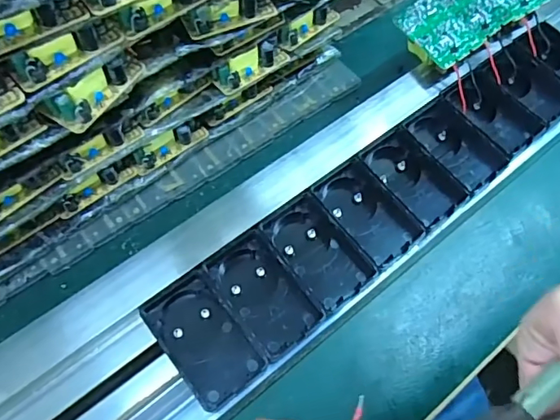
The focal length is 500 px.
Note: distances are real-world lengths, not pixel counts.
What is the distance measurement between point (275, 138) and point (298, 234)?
0.396ft

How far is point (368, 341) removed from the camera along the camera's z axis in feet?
1.212

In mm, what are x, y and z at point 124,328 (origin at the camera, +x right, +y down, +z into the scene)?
(-98, 75, 321)

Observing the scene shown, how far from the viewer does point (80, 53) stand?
292mm

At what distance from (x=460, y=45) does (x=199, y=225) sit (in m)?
0.232

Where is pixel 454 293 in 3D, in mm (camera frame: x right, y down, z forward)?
(135, 64, 382)

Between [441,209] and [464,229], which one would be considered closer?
[441,209]

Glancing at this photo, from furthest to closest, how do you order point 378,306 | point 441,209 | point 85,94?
point 378,306
point 441,209
point 85,94

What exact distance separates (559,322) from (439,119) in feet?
0.771

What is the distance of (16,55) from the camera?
10.75 inches

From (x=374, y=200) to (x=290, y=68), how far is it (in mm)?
162

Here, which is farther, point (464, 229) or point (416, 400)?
point (464, 229)

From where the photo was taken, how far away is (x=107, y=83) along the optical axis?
31.7 centimetres

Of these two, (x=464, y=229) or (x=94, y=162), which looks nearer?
(x=94, y=162)

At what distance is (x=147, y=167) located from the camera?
1.280ft

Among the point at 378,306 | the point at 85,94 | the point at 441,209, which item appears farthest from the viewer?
the point at 378,306

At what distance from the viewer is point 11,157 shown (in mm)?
300

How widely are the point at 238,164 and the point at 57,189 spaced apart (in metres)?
0.138

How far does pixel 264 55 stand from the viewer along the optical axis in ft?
1.283

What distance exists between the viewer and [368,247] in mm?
337

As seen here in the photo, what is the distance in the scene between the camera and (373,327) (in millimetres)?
372

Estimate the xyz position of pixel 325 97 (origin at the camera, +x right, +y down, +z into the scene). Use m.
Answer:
(0.041, -0.100, 0.443)

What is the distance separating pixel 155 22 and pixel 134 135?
0.092 metres
